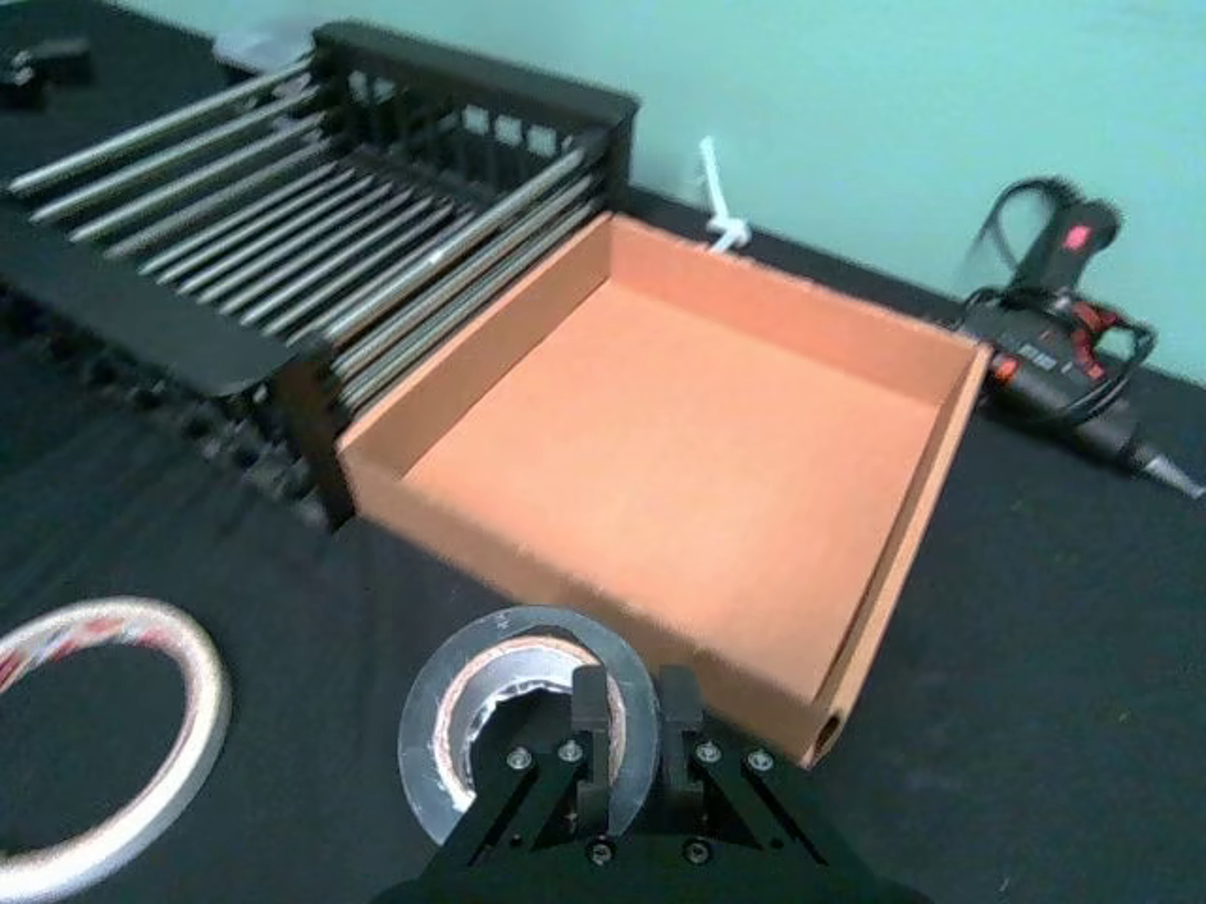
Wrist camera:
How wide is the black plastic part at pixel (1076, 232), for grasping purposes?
2.5 cm.
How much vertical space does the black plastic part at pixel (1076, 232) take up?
7.2 cm.
